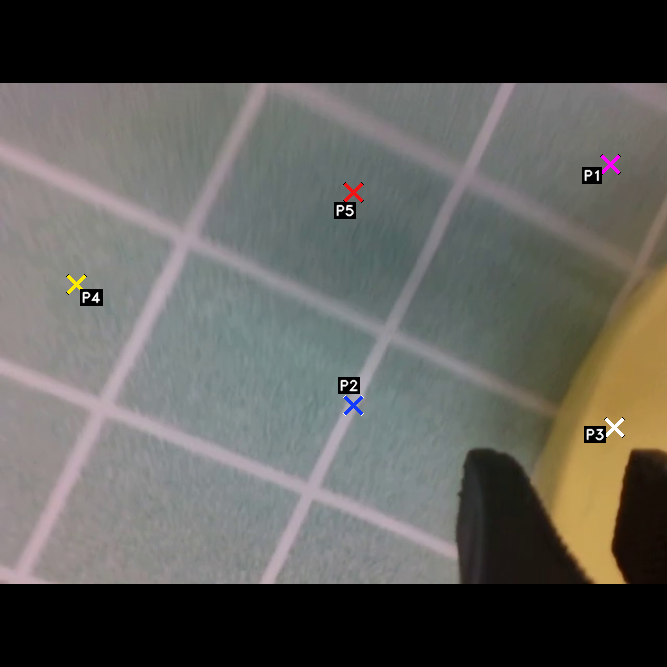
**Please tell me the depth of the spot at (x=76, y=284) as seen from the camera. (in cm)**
14.1 centimeters.

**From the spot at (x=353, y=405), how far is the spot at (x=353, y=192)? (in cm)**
4.8 centimeters.

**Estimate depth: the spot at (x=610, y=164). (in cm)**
14.5 centimeters.

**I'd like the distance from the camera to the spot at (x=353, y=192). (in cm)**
14.3 centimeters.

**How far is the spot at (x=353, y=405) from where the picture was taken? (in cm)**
14.6 centimeters.

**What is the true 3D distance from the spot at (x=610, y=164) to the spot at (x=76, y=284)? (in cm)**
12.3 centimeters.

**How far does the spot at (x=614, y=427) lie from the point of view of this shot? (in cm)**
14.8 centimeters.

